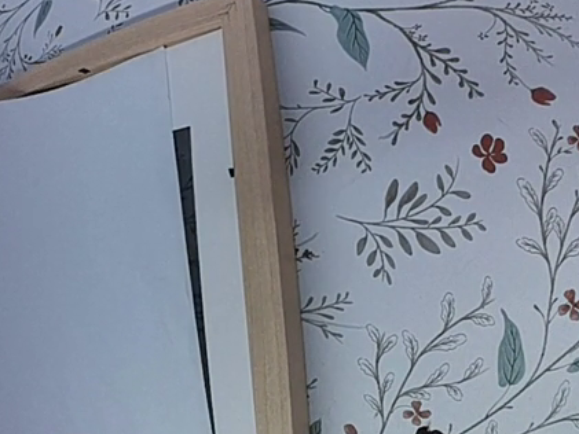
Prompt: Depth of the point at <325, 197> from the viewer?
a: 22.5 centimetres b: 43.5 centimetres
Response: a

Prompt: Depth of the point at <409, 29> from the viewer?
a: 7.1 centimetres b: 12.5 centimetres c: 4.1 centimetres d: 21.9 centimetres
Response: d

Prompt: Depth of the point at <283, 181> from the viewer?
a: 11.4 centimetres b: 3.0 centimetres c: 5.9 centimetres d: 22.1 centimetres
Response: d

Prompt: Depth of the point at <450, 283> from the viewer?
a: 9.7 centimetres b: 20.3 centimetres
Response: b

